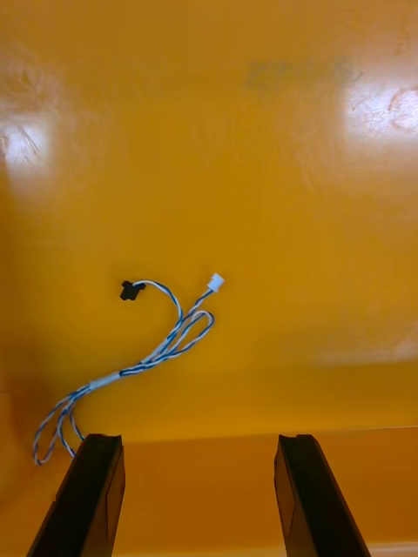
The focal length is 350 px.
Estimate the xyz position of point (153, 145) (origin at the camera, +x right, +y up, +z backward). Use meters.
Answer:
(-0.023, 0.065, -0.167)

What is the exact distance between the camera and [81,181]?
0.564ft

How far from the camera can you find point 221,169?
0.558 feet

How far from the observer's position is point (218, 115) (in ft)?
0.535

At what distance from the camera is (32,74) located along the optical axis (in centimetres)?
15.8

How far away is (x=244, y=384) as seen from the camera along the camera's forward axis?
0.206 meters

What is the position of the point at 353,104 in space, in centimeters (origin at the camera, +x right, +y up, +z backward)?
(7.2, 8.3, -16.2)

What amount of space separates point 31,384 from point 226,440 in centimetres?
12.4

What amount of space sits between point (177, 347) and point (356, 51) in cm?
17.1

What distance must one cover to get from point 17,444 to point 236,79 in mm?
239

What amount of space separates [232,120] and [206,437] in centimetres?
18.5

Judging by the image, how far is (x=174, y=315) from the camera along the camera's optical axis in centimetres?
19.2

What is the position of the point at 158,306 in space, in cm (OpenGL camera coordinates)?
(-2.4, -1.6, -19.1)

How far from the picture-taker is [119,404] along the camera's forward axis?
0.210 meters

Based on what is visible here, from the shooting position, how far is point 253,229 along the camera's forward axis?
0.586 ft

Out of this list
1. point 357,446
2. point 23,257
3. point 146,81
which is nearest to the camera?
point 146,81

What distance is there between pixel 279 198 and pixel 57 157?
0.367 ft

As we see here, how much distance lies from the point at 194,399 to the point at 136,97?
0.169m

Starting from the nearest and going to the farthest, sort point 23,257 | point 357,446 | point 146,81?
1. point 146,81
2. point 23,257
3. point 357,446

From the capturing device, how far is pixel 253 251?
0.182 meters

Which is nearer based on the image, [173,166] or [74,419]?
[173,166]

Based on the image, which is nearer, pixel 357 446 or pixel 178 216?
pixel 178 216

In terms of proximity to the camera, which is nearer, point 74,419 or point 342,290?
point 342,290
